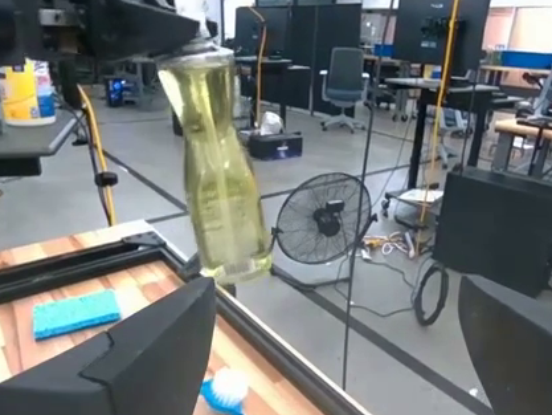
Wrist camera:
1. Which lies at a shorter distance from the camera: the spot at column 475, row 235 or the spot at column 401, row 48? Tell me briefly.
The spot at column 475, row 235 is closest.
2. From the camera's viewpoint, is the spot at column 518, row 11 closer in than the spot at column 88, row 349? Reply YES or NO.
NO
3. Is the separation between the spot at column 475, row 259 and the camera under 10 ft? Reply YES or NO.
YES
4. the spot at column 499, row 3 vs the spot at column 166, row 186, which is further away
Tell me briefly.
The spot at column 499, row 3 is the farther one.
5. Quick check: how far is the spot at column 475, row 259 from the spot at column 499, row 3? Round it. Tell me briefly.
I get 13 ft.
